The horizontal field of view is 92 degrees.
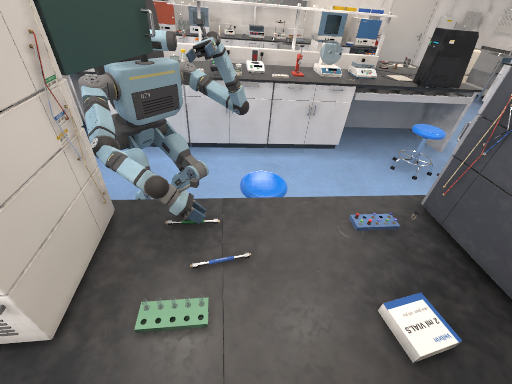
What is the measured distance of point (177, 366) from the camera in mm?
552

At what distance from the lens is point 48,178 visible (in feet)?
1.829

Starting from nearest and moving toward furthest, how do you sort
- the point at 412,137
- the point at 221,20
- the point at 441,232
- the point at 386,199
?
the point at 441,232, the point at 386,199, the point at 412,137, the point at 221,20

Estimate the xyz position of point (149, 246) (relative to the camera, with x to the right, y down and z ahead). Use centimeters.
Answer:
(-34.3, 17.5, 80.2)

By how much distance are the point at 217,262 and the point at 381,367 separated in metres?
0.488

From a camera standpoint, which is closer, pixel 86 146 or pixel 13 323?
pixel 13 323

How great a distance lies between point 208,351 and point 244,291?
172 millimetres

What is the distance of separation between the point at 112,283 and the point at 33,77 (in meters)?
0.527

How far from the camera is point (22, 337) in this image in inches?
21.33

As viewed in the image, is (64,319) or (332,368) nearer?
(332,368)

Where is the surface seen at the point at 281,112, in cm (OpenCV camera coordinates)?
(28.4, -88.5, 277.4)

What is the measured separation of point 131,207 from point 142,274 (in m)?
0.313

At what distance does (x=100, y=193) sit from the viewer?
794 millimetres

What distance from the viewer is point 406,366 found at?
58.4 cm

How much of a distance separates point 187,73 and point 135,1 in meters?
0.747

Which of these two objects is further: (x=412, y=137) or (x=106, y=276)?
(x=412, y=137)

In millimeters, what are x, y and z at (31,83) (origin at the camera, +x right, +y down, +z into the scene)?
(-461, -223, 511)

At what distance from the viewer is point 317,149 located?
3.180 metres

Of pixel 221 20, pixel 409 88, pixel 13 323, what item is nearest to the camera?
pixel 13 323

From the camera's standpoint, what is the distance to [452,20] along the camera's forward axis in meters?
5.595

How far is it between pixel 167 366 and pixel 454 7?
8122 millimetres

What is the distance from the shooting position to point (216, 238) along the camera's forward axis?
2.781 ft

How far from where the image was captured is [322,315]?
26.19 inches
